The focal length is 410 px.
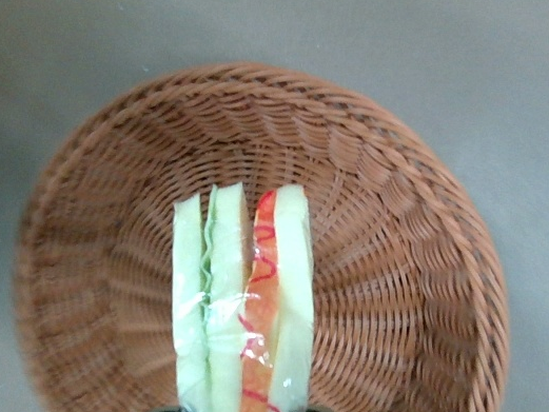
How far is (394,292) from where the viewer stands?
24.3 centimetres

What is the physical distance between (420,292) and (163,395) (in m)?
0.19

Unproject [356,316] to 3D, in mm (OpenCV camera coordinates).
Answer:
(51, 69, 249)

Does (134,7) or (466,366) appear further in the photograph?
(134,7)

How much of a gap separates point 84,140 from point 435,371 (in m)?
0.24

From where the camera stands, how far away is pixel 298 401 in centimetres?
11.1

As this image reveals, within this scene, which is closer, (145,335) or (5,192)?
(145,335)

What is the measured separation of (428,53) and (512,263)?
13.7cm

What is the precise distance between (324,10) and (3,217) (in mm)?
279

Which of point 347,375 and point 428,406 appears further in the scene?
point 347,375

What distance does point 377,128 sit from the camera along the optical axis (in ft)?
0.65

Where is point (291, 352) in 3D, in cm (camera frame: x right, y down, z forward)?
(0.5, 4.2, 11.6)

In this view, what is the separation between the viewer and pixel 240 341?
117mm

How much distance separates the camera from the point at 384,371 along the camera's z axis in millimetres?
250

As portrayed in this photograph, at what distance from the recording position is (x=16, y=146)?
0.31 m

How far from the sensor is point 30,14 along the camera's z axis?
298mm

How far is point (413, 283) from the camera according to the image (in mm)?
242

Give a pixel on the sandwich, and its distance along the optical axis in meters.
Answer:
(242, 321), 0.119 meters
